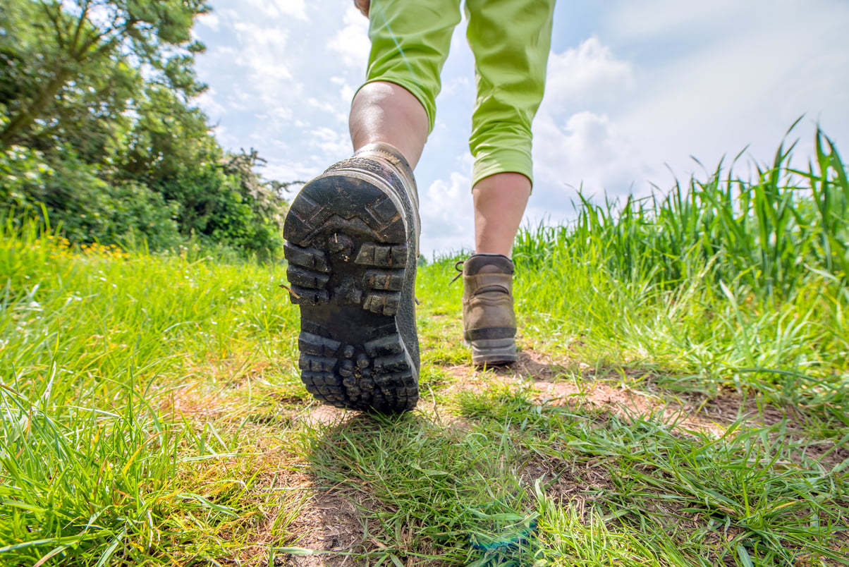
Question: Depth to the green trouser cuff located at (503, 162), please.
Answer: about 0.762 meters

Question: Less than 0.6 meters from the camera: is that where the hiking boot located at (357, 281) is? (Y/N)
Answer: Y

